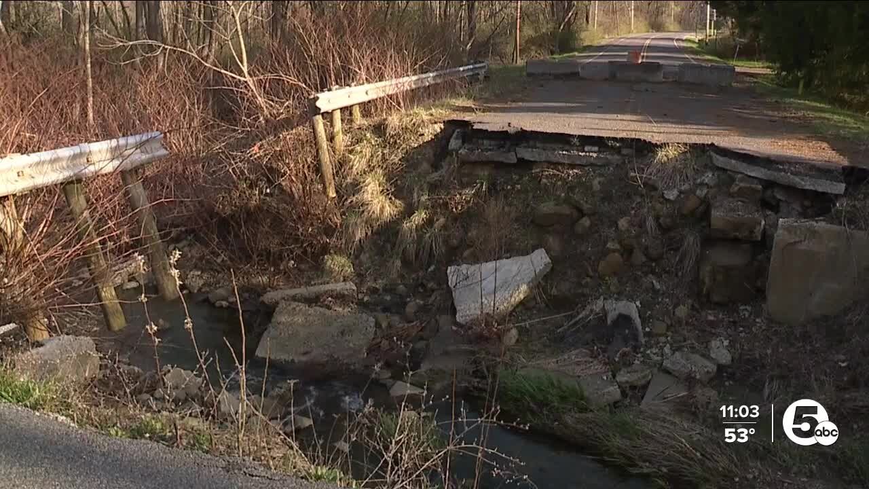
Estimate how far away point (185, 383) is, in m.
5.80
